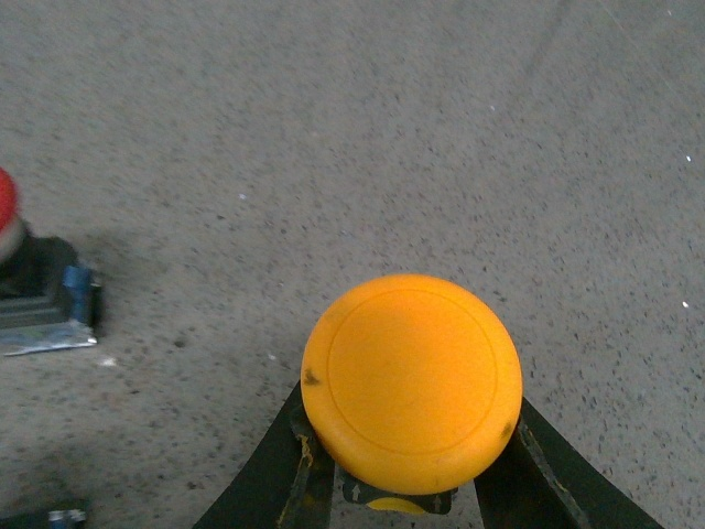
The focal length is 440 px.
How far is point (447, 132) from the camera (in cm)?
26.6
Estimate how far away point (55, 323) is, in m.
0.150
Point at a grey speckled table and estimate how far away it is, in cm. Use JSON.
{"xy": [441, 132], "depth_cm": 26.6}
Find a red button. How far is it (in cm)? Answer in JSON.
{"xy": [33, 299], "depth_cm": 13.9}
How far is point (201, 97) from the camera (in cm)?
25.3
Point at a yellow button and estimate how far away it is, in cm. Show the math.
Position in the image: (410, 380)
Opposite edges: (355, 288), (470, 480)
Size in the image = sqrt((470 - 355)^2 + (480 - 288)^2) = 224 px
Physical size: about 3.6 cm
Distance from the camera = focal length * physical size / size in the image = 440 * 3.6 / 224 = 7.1 cm
